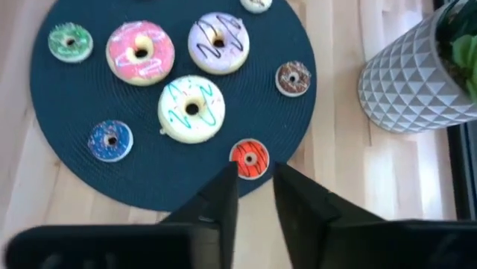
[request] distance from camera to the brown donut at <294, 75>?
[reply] 333 mm.
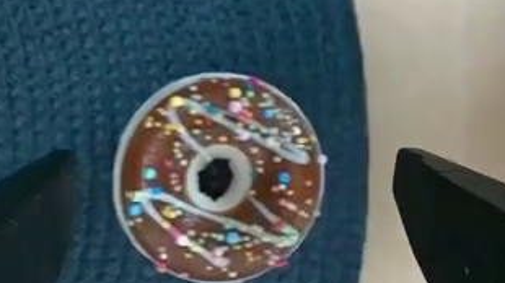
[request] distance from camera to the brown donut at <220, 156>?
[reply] 119 mm.
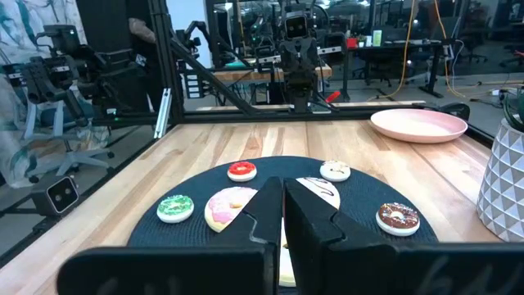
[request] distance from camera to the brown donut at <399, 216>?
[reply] 324 mm.
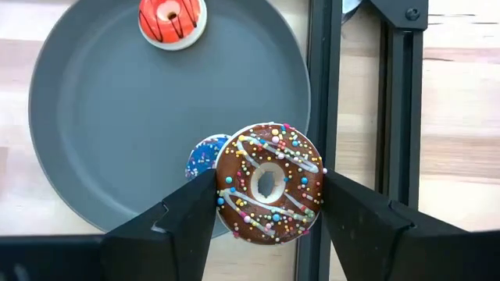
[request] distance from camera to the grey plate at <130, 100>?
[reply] 193 mm.
